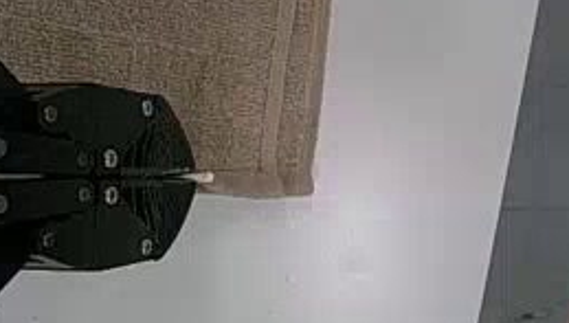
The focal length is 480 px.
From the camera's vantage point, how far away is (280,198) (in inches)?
9.89

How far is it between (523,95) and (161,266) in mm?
1424

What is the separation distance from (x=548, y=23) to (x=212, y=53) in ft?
4.856

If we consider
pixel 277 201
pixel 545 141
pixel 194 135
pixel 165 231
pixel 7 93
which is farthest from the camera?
pixel 545 141

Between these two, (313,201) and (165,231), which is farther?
(313,201)

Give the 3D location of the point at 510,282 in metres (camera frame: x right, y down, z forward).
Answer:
(0.774, 0.415, 1.531)

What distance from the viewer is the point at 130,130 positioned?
172 mm

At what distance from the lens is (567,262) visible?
165.6 cm

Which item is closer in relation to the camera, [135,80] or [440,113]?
[135,80]

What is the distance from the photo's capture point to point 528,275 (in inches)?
61.61

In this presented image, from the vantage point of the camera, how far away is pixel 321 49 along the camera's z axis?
23.4 centimetres

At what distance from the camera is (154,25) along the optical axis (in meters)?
0.207

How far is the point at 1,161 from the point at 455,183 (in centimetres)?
24.7

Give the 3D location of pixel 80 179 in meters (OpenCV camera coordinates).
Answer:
(-0.060, 0.005, 0.153)

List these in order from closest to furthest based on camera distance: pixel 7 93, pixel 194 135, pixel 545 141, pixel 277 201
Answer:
pixel 7 93 → pixel 194 135 → pixel 277 201 → pixel 545 141

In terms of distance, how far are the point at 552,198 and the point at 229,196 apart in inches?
63.88

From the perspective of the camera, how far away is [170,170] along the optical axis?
18.9 cm

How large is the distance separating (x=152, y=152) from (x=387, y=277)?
17.2cm

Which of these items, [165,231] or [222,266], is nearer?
[165,231]

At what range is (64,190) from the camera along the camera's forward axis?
0.146m

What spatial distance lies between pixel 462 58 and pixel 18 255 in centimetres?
24.5

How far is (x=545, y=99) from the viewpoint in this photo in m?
1.436

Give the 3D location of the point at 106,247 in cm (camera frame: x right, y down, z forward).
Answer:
(-5.6, 2.8, 16.3)
